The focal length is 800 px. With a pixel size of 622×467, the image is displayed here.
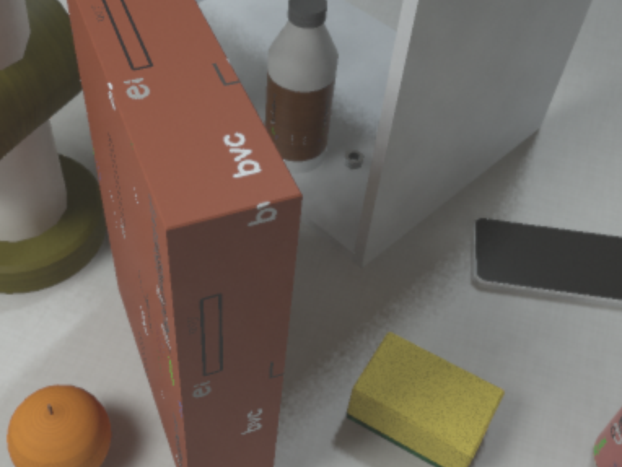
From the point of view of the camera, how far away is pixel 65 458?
1.588 feet

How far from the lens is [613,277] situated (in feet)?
2.199

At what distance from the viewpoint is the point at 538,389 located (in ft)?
1.983

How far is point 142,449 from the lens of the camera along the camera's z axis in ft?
1.788

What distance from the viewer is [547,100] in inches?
30.04

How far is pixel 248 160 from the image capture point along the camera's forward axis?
0.323 meters
